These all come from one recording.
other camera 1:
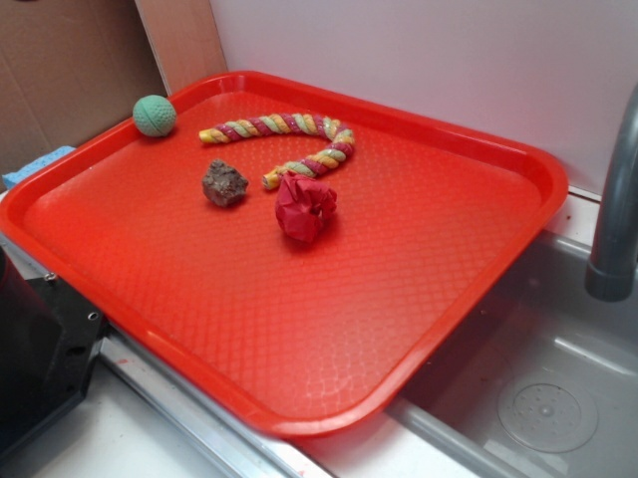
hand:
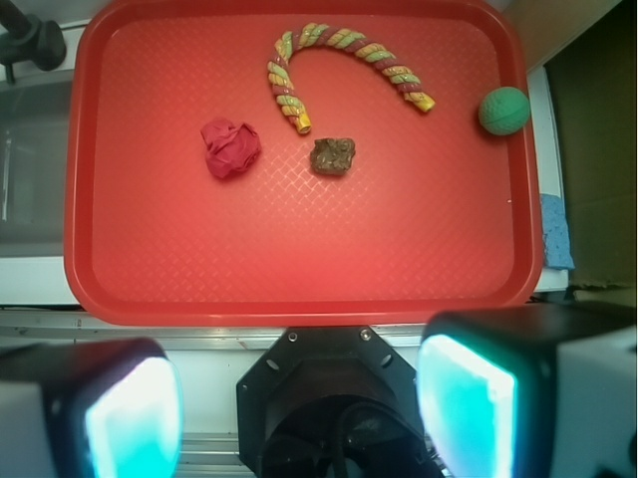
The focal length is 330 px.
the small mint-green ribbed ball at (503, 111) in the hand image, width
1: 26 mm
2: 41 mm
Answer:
2
